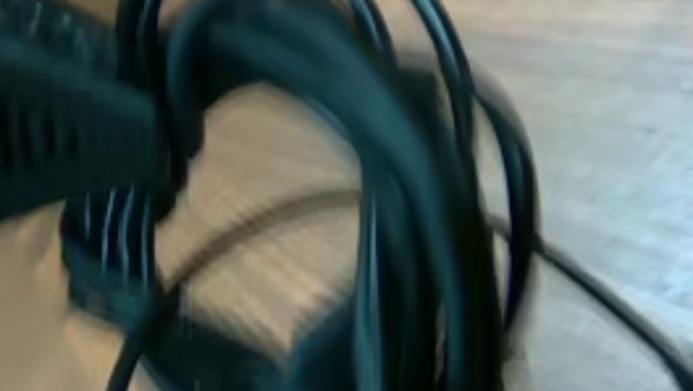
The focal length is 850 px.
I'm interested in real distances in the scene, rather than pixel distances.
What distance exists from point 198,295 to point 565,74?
0.232m

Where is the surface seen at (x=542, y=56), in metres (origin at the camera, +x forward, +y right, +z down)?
(0.359, 0.075, -0.056)

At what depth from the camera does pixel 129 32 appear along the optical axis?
144 mm

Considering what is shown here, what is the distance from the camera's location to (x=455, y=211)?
0.124 meters

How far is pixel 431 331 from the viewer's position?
5.25 inches

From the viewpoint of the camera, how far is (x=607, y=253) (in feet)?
0.967

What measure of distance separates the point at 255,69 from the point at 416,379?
5.4cm

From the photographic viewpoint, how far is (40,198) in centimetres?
15.1

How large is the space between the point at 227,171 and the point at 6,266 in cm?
35.2

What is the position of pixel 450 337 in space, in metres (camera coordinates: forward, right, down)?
(0.131, 0.014, 0.020)

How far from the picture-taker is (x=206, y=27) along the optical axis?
13.6 cm

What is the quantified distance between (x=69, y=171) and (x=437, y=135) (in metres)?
0.067

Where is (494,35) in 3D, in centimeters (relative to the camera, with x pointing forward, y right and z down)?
(38.7, 6.2, -7.0)

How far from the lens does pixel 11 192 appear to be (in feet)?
0.495

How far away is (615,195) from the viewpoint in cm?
30.2

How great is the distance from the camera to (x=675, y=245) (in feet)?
0.916
